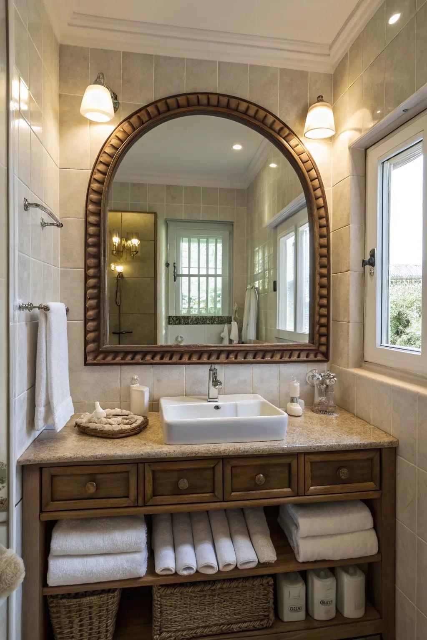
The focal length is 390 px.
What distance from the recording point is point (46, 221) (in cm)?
162

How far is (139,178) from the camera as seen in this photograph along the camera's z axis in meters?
1.83

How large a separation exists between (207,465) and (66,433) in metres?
0.59

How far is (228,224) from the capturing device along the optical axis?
1.89m

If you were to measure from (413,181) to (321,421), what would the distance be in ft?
3.43

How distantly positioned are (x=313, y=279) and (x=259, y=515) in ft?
3.67

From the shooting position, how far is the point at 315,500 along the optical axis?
1.45 meters

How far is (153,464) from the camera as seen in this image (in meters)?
1.38

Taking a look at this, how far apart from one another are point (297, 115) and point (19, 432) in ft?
6.19

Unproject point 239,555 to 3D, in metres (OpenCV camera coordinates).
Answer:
(0.10, 0.86, 1.42)

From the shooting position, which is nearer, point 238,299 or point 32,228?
point 32,228

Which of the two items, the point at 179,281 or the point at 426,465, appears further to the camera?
the point at 179,281

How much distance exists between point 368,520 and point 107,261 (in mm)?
1550

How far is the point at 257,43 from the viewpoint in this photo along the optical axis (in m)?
1.84

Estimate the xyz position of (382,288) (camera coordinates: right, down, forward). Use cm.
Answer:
(75, -14, 171)

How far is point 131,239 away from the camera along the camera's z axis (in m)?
1.82

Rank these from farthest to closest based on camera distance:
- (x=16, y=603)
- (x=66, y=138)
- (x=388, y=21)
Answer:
(x=66, y=138) > (x=388, y=21) > (x=16, y=603)

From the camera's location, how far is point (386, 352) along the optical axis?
65.1 inches

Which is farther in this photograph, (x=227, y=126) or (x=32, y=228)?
(x=227, y=126)

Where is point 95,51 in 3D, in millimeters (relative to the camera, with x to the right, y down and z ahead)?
(-545, -1242, 1789)

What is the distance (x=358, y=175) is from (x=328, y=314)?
0.68 m

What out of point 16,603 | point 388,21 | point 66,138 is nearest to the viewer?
point 16,603

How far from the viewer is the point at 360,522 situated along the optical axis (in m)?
1.48
